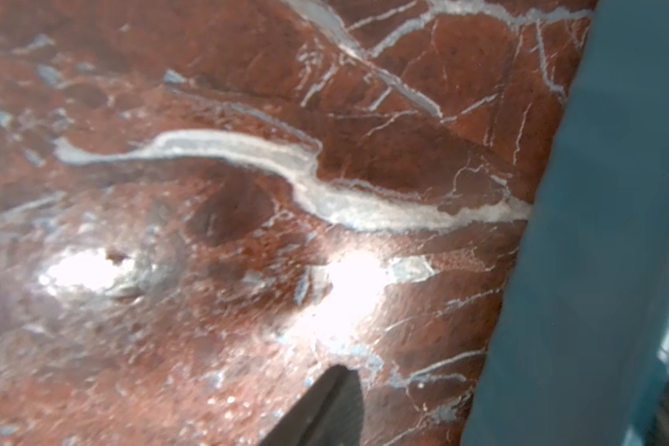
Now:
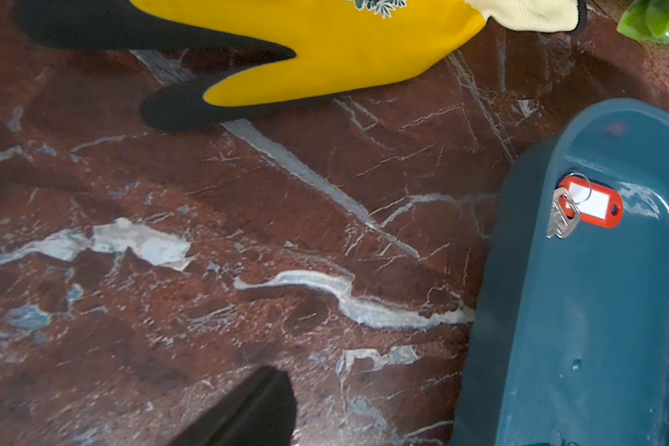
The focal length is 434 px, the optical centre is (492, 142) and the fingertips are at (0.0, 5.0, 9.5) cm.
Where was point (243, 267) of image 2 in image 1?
[72, 119]
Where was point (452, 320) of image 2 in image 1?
[490, 218]
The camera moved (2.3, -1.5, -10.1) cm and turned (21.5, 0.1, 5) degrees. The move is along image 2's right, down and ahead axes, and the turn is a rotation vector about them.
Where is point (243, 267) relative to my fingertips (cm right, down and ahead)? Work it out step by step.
Same point in image 1: (72, 119)
Lens distortion: small
Without the rotation = (72, 119) rotated by (-21.5, -0.1, -5) degrees = (48, 328)
Disparity in x = 48 - 243 = -195 px
Pixels from centre = 48 - 492 = -444 px
Depth = (focal length · move right - pixels from centre · move ahead) / disparity = (434 · 2.3 - (-444) · (-10.1)) / (-195) = (998.2 - 4484.4) / (-195) = -3486.2 / (-195) = 17.9 cm
Right of the camera ≈ -10.3 cm
Down from the camera ≈ 4.8 cm
From the fingertips = (right, down, depth) - fingertips = (-10.3, 4.8, 17.9) - (0.0, 5.0, 9.5) = (-10.3, -0.2, 8.4) cm
Is that point where the fingertips would close? no
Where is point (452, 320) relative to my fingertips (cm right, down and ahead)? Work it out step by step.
Same point in image 1: (490, 218)
Lens distortion: small, but non-square pixels can throw off triangulation
Estimated depth ≈ 21.6 cm
Right of the camera ≈ -2.0 cm
Down from the camera ≈ 8.3 cm
From the fingertips = (right, down, depth) - fingertips = (-2.0, 8.3, 21.6) - (0.0, 5.0, 9.5) = (-2.0, 3.3, 12.1) cm
Is that point where the fingertips would close? no
